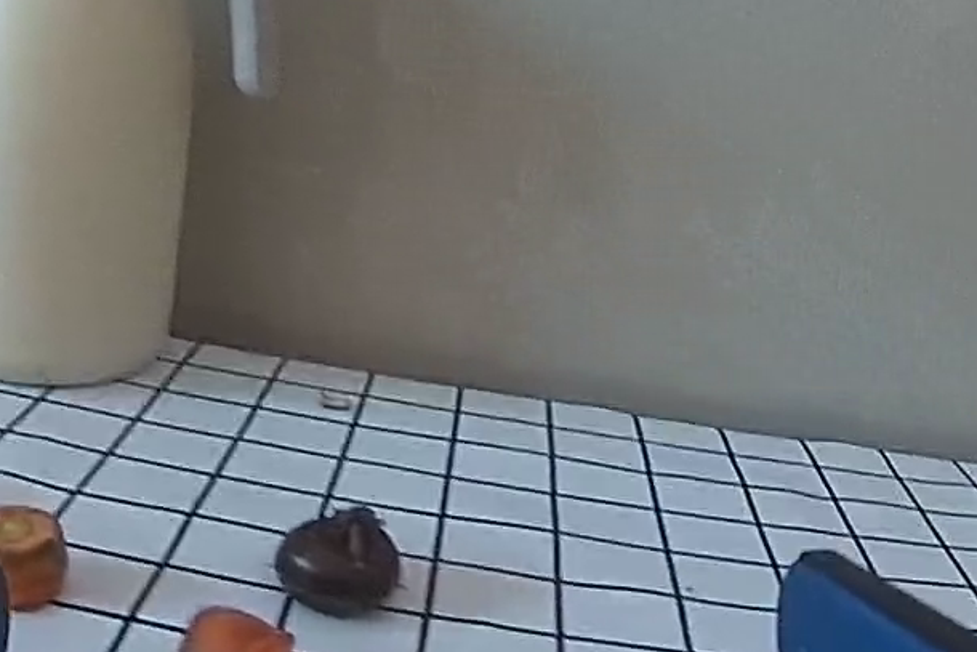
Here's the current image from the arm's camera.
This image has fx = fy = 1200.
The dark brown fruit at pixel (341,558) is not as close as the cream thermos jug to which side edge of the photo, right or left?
left
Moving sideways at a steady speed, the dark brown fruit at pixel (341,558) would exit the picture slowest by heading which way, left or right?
right
